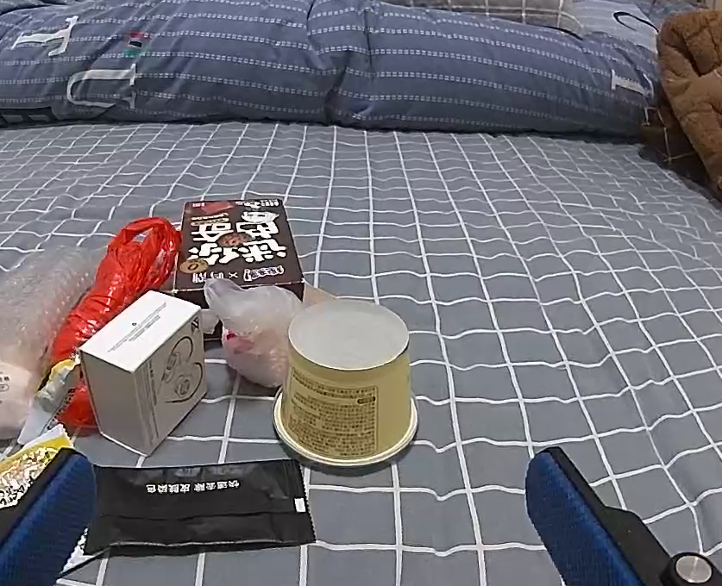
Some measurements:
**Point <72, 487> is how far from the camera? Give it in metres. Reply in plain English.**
It's roughly 0.085 m from the lens.

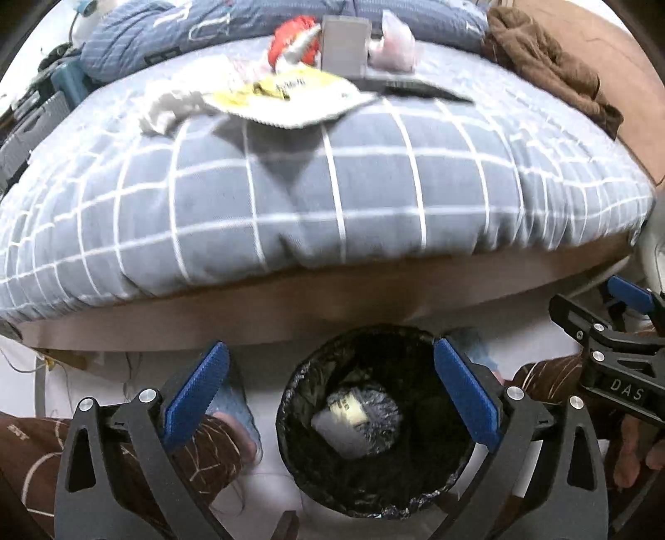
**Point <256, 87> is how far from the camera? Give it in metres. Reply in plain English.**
It's roughly 0.138 m from the lens.

